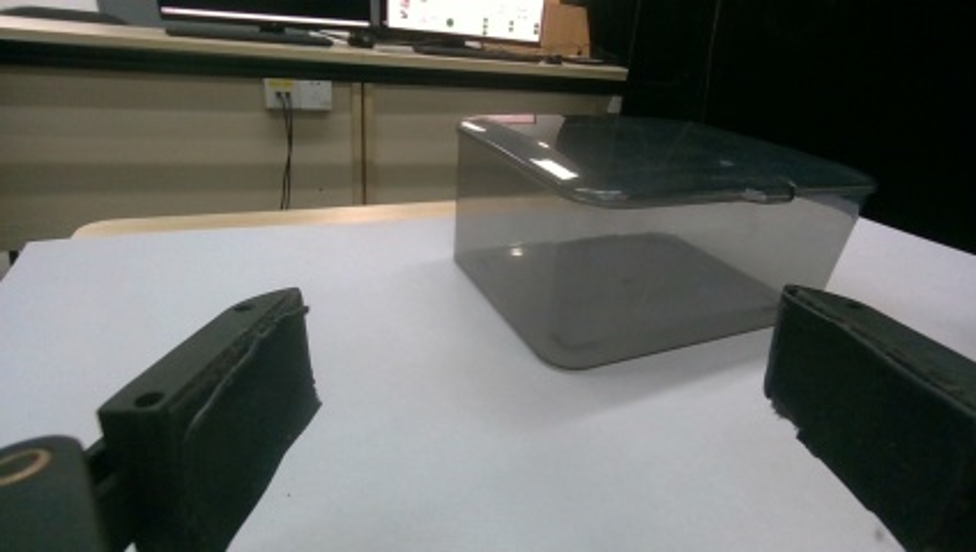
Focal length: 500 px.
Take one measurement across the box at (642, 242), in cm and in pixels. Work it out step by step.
Actual size ≈ 25.7 cm
Endpoints: (454, 242), (845, 242)
Size in pixels = 845 - 454 = 391 px
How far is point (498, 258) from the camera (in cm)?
30.8
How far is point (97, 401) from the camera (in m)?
0.221
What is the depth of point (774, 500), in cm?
20.6
